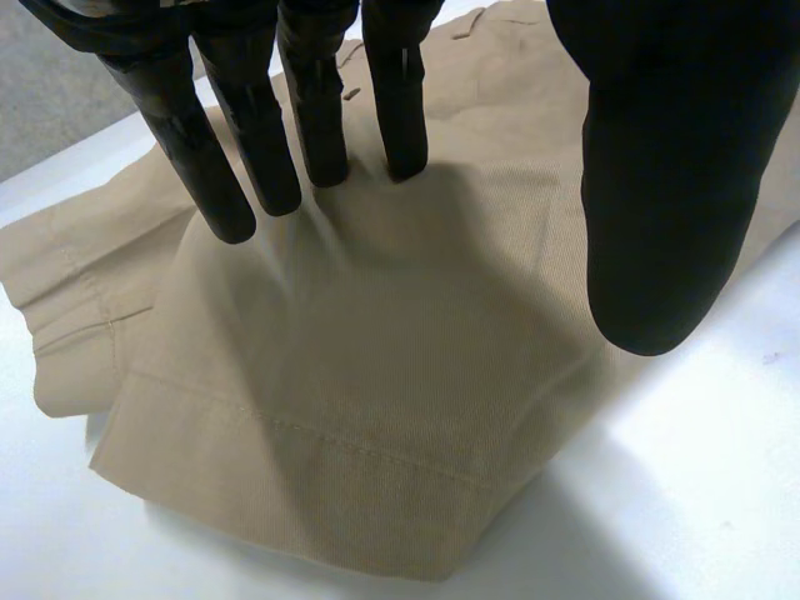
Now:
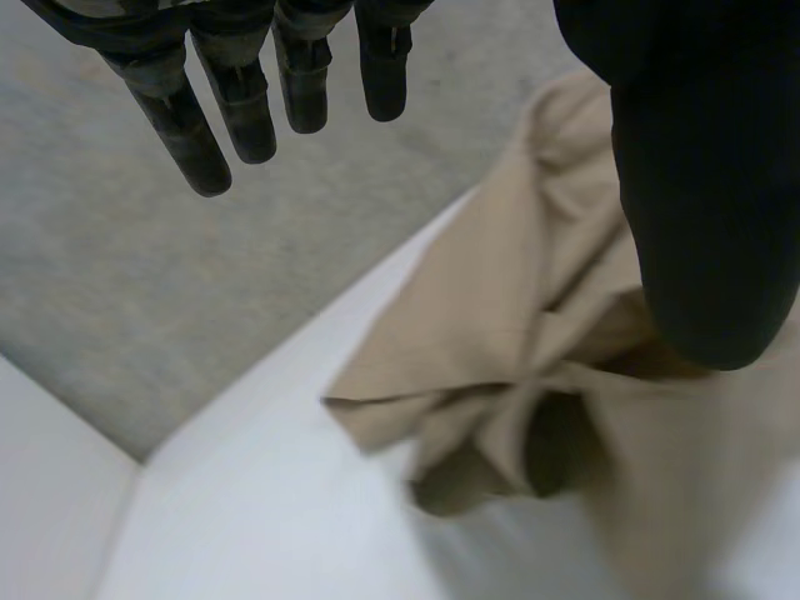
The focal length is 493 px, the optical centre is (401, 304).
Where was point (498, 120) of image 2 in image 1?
out of view
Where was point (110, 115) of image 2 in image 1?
out of view
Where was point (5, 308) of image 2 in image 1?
out of view
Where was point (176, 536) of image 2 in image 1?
out of view
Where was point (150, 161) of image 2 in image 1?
out of view
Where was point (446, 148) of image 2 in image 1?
out of view
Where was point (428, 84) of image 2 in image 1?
out of view
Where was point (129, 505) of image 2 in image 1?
out of view
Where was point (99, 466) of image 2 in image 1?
out of view
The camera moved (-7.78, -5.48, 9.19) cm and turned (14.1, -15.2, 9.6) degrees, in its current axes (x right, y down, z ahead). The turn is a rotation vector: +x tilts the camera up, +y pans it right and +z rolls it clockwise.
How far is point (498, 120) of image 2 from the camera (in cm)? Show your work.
Same point in image 1: out of view, so can't triangulate
Depth ≈ 72.3 cm
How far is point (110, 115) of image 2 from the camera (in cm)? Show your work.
Same point in image 1: out of view, so can't triangulate
Depth ≈ 58.3 cm
